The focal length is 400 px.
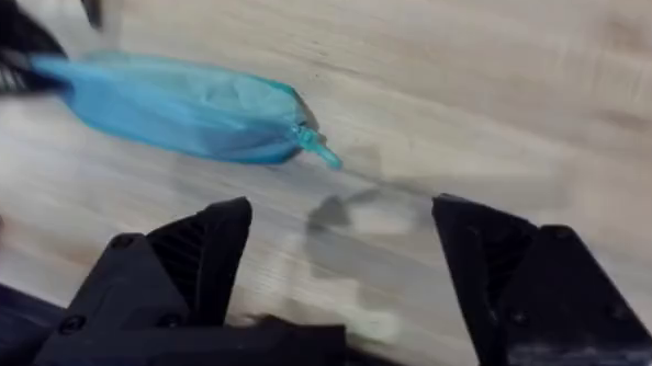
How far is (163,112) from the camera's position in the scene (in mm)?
323

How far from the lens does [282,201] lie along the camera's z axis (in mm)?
393

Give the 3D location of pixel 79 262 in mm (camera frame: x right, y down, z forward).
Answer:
(-251, 81, 418)

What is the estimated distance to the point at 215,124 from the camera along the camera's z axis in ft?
1.021

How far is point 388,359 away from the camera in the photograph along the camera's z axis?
384 mm

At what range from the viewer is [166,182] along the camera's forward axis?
1.334 ft

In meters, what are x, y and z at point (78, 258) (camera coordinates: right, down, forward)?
(-0.252, 0.077, 0.418)

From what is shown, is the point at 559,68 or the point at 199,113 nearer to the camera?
the point at 199,113

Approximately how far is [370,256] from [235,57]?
0.772 ft

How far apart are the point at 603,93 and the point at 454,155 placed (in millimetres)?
142

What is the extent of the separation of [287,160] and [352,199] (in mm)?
74

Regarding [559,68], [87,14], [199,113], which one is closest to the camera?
[199,113]

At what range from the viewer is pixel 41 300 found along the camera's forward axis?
442 mm

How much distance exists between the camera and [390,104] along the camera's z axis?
14.86 inches

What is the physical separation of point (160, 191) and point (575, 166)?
397 millimetres

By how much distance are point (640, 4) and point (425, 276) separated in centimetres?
31.1

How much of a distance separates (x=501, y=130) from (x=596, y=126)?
0.084 m

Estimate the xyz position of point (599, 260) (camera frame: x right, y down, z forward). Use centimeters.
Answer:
(25.1, 7.1, 35.9)

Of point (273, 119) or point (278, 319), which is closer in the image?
point (273, 119)

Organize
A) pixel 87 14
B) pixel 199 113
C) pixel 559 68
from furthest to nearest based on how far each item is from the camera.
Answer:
pixel 87 14 > pixel 559 68 > pixel 199 113

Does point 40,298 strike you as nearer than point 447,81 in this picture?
No

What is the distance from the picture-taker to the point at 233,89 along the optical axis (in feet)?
1.082

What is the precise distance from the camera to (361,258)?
0.384m
